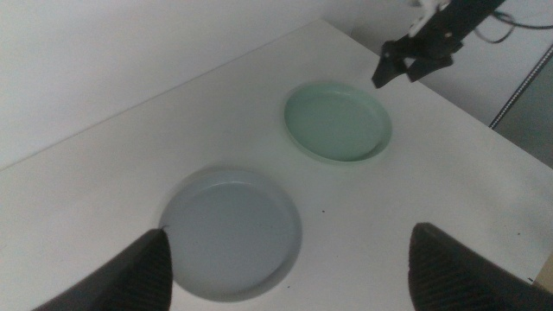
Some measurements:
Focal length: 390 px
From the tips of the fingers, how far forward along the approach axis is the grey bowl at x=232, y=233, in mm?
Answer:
Approx. 352 mm
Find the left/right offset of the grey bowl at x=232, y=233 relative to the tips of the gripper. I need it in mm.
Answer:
Left by 64 mm
